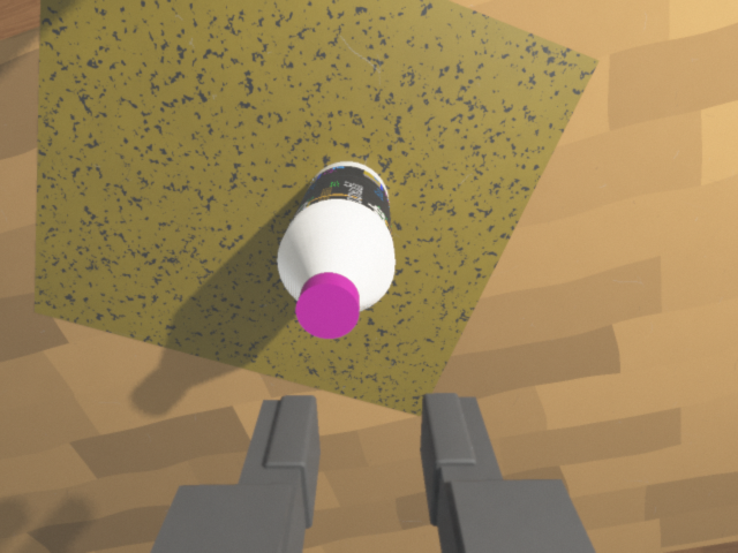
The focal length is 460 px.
Query: The bottle at [338, 249] and pixel [617, 451]: which of them is farther from the lens? Answer in a sentence.
Result: The more distant is pixel [617, 451].
Query: Could you figure out which of pixel [38, 125] and pixel [679, 487] is farther away? Answer in a sentence.
Result: Pixel [679, 487] is more distant.
Query: How far away from the viewer does pixel [456, 111] sit (inches)? Tell me briefly.
Result: Depth: 13.6 inches.
Query: Roughly how far is pixel [38, 125] from the bottle at [338, 249] in the actual scene (inches)? Answer in a sentence.
Result: It's about 11.3 inches.
Query: Give me the depth of pixel [399, 100]. (in inches) Tell me briefly.
Result: Around 13.5 inches.
Query: Determine the distance from pixel [617, 451] to pixel [66, 474]. (in inches) Tell me briefly.
Result: approx 24.2 inches
Query: Who's farther from the camera here, pixel [707, 44] or pixel [66, 474]? Tell me briefly.
Result: pixel [66, 474]
